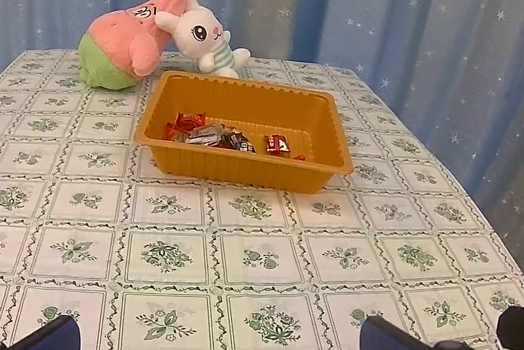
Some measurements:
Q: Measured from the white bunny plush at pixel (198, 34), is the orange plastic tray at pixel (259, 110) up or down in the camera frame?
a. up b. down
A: b.
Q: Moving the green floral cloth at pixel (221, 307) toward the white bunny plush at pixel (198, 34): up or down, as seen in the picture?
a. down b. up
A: b.
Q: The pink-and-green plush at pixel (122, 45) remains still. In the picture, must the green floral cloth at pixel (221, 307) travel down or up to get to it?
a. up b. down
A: a.
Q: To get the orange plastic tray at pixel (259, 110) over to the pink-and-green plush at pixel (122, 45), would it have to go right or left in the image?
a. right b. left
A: b.
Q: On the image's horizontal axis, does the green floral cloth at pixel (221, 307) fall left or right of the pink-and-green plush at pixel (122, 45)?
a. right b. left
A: a.
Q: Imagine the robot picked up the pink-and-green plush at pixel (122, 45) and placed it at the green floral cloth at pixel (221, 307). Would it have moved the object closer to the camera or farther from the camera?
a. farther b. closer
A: b.
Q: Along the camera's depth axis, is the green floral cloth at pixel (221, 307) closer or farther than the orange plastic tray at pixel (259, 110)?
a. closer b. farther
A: a.
